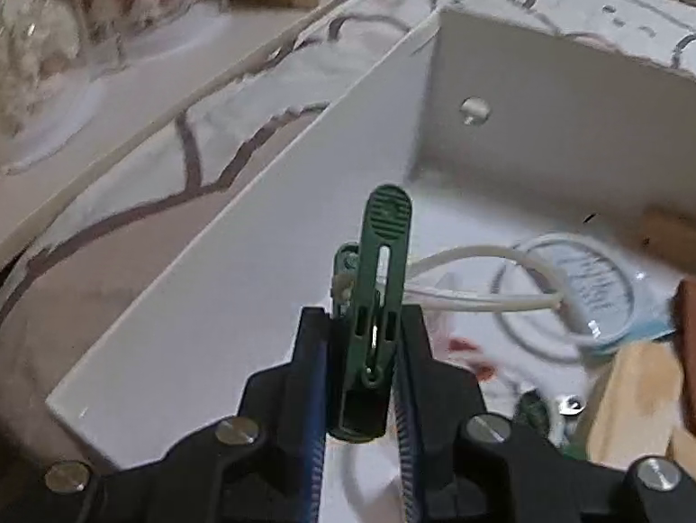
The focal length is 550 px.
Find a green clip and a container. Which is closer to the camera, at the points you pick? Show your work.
Green clip: at (369, 316), depth ≈ 10.8 cm
Container: at (509, 133), depth ≈ 35.5 cm
Compare the depths: 10.8 < 35.5
Closer to the camera: green clip
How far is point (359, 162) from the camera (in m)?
0.271
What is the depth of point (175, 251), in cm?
31.7
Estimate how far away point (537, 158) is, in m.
0.355
